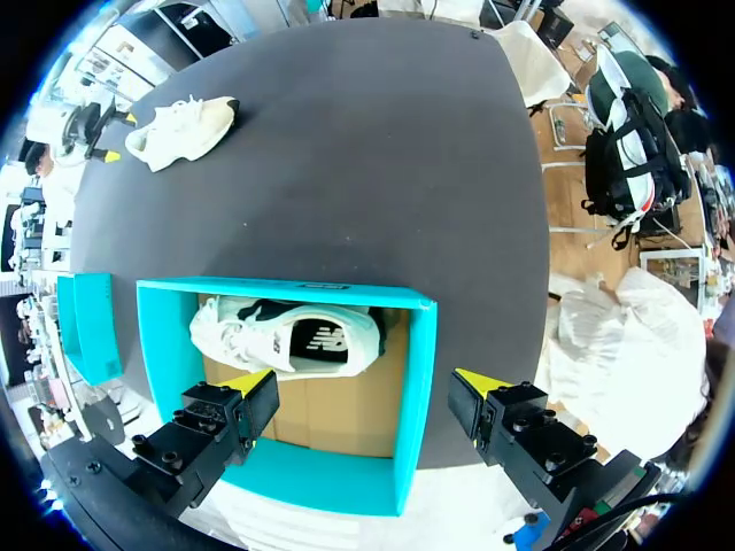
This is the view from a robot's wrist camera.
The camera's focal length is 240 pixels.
The straight-line distance between the surface at (354,240) and the surface at (404,359) is 18.5 cm.
The depth of the surface at (341,349) is 29.1 cm.
From the lens, the surface at (442,105) is about 31.9 cm away.
The camera is separated from the surface at (354,240) by 33.7 cm.
Seen from the camera, the surface at (252,276) lies at a depth of 35.0 cm.
The surface at (404,359) lies at roughly 33.5 cm from the camera.
The segment joining the surface at (252,276) and the surface at (442,105) has a length of 42.6 cm.
